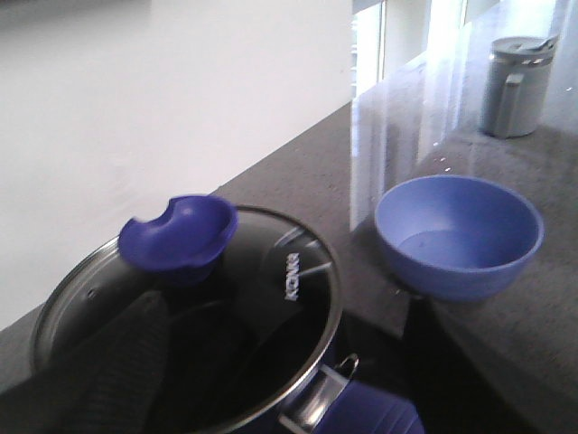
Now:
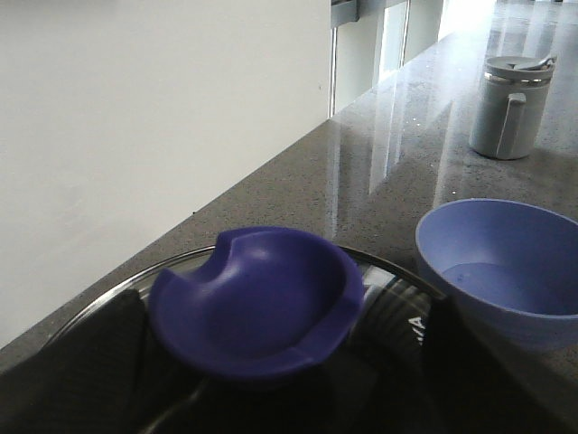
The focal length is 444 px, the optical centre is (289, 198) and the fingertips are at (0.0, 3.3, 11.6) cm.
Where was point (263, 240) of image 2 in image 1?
[192, 203]
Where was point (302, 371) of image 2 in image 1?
[185, 268]
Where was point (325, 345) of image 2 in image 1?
[204, 258]
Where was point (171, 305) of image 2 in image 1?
[131, 237]
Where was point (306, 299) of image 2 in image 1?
[206, 236]
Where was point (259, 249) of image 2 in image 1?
[189, 208]
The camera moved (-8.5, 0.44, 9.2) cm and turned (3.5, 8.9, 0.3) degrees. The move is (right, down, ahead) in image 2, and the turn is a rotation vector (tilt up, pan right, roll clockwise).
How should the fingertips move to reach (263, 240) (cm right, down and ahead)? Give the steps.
In image 1: (192, 203)
Lens distortion: small
Without the rotation = (192, 203) rotated by (-3.5, -8.9, -0.3) degrees = (116, 232)
Parallax in x = 116 - 263 = -147 px
Pixels from centre = 116 - 289 = -173 px
Depth = (focal length · move right - pixels from centre · move ahead) / parallax = (444 · (-8.5) - (-173) · 9.2) / (-147) = (-3774 - (-1591.6)) / (-147) = -2182.4 / (-147) = 14.8 cm
Right of the camera = (x - centre x) · depth / focal length = (263 - 289) · 14.8 / 444 = -0.9 cm
Down from the camera = (y - centre y) · depth / focal length = (240 - 198) · 14.8 / 444 = 1.4 cm
From the fingertips = (right, down, depth) - fingertips = (-0.9, 1.4, 14.8) - (0.0, 3.3, 11.6) = (-0.9, -1.9, 3.2) cm
Between the fingers? no
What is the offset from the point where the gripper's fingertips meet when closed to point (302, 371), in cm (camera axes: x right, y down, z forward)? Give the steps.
In image 1: (185, 268)
Lens distortion: small
Without the rotation = (185, 268) rotated by (-3.5, -8.9, -0.3) degrees = (108, 301)
Parallax in x = 108 - 302 = -194 px
Pixels from centre = 108 - 289 = -181 px
Depth = (focal length · move right - pixels from centre · move ahead) / parallax = (444 · (-8.5) - (-181) · 9.2) / (-194) = (-3774 - (-1665.2)) / (-194) = -2108.8 / (-194) = 10.9 cm
Right of the camera = (x - centre x) · depth / focal length = (302 - 289) · 10.9 / 444 = 0.3 cm
Down from the camera = (y - centre y) · depth / focal length = (371 - 198) · 10.9 / 444 = 4.2 cm
From the fingertips = (right, down, depth) - fingertips = (0.3, 4.2, 10.9) - (0.0, 3.3, 11.6) = (0.3, 0.9, -0.7) cm
Between the fingers? yes
